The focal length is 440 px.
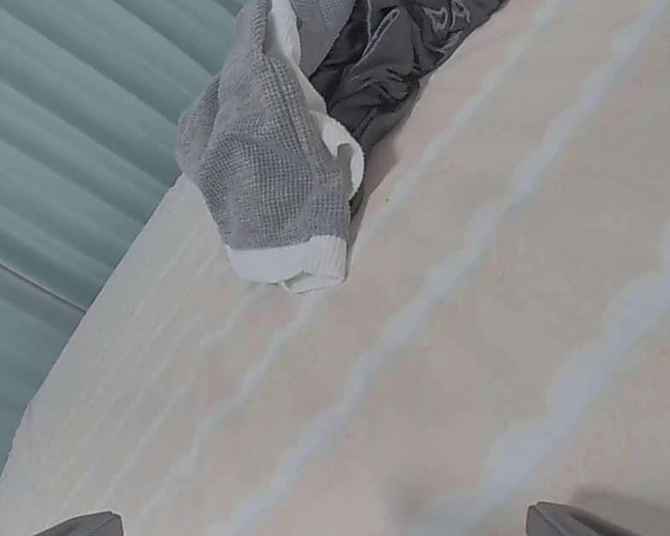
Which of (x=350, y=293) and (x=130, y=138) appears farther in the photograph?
(x=130, y=138)

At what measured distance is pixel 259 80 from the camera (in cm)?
23.9

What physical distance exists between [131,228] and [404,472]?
1.561 meters

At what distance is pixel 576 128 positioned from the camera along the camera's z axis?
16.8 centimetres

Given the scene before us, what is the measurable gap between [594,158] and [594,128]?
17mm

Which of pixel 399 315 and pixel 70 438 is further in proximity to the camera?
pixel 70 438

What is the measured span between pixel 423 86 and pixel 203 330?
0.254 m

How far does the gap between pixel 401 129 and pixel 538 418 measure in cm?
21.9

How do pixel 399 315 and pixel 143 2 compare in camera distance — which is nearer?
pixel 399 315

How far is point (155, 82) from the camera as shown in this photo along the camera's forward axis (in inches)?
52.18

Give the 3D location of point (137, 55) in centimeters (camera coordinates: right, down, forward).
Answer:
(-62.5, -69.1, 127.2)

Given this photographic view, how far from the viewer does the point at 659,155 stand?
13.0 cm

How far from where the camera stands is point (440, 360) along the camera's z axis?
0.157 meters

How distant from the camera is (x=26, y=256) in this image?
1398 mm

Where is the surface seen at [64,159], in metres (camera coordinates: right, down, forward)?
(-0.907, -0.380, 1.323)

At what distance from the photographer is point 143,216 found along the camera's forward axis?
1.491 m

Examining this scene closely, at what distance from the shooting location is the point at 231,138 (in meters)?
0.265

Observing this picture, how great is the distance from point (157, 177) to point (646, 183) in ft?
5.023

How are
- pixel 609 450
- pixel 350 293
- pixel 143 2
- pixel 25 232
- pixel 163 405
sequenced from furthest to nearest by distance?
pixel 25 232, pixel 143 2, pixel 163 405, pixel 350 293, pixel 609 450

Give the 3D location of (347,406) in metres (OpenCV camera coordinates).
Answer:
(0.006, 0.058, 0.180)

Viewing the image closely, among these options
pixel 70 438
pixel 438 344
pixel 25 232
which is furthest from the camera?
pixel 25 232

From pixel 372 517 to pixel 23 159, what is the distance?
5.313 feet

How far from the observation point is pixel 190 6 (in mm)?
1265
